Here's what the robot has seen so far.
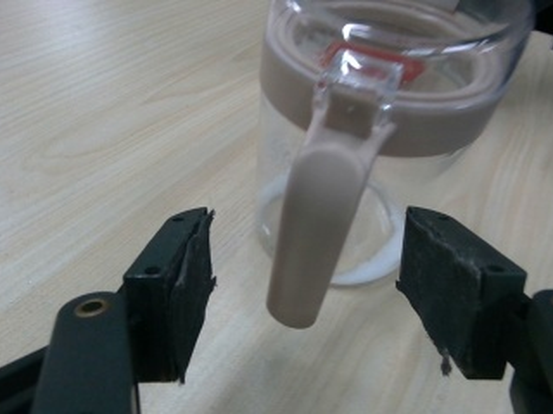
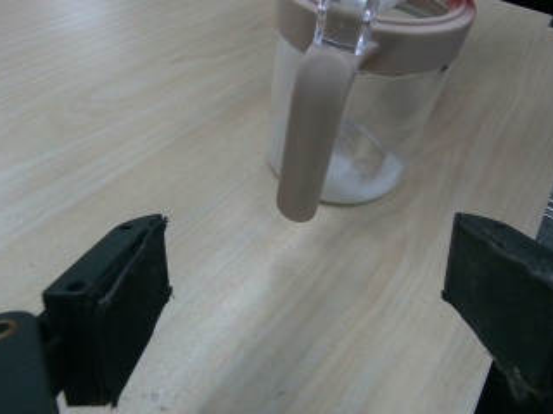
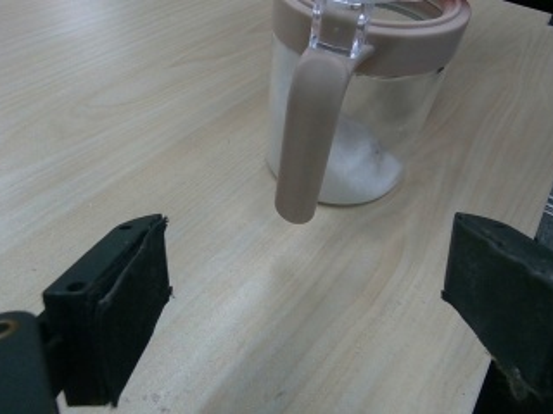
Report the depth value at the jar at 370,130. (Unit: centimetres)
About 16.5 cm.
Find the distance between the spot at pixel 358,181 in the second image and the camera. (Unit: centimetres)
About 18.6 cm.
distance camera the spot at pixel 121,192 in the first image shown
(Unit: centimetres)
About 19.5 cm.
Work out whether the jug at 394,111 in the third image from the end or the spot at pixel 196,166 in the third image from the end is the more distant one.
The spot at pixel 196,166 in the third image from the end.
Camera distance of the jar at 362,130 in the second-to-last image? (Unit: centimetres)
About 16.3 cm.
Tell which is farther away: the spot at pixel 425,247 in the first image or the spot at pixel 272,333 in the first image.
The spot at pixel 272,333 in the first image.
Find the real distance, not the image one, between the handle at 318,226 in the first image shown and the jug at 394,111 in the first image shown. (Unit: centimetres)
About 3.6 cm.
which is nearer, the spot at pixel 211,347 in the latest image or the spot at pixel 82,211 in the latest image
The spot at pixel 211,347 in the latest image.
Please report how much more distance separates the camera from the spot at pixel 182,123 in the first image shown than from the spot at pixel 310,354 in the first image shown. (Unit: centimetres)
About 9.3 cm.
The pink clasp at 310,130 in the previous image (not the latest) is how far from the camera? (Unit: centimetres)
About 12.8 cm.
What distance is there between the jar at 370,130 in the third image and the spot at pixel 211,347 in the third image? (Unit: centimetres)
About 11.3 cm.
